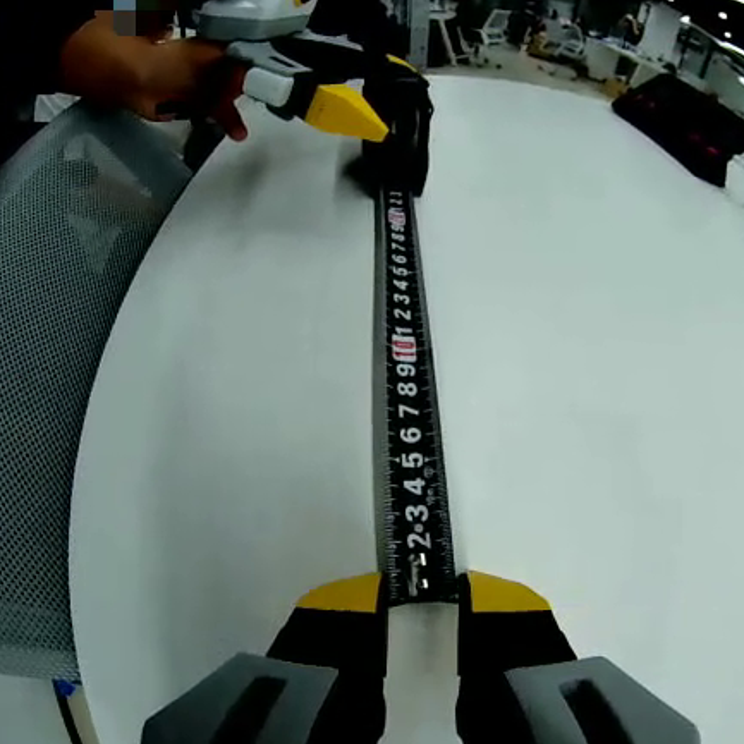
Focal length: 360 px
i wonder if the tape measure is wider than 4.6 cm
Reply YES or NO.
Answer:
NO
